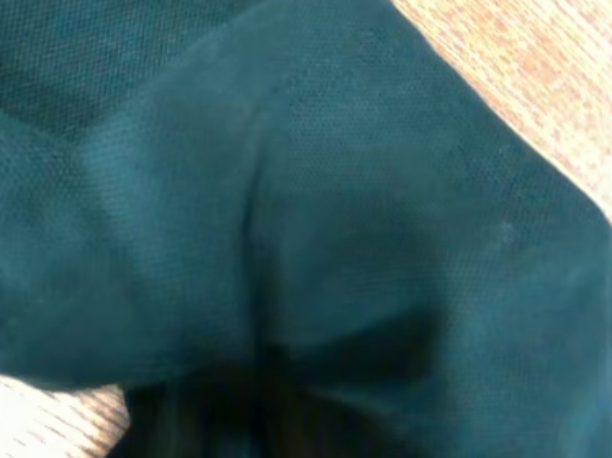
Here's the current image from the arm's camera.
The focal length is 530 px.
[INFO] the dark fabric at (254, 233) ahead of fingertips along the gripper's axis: 1 inch.
